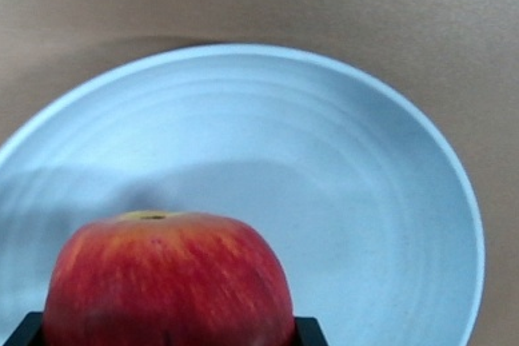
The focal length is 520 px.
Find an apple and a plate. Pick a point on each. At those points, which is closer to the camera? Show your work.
Apple: at (168, 321), depth ~ 12.2 cm
Plate: at (282, 139), depth ~ 18.9 cm
Compare the depths: 12.2 < 18.9
Answer: apple
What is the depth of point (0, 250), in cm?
18.0
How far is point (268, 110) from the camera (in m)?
0.182
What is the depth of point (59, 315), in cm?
12.9
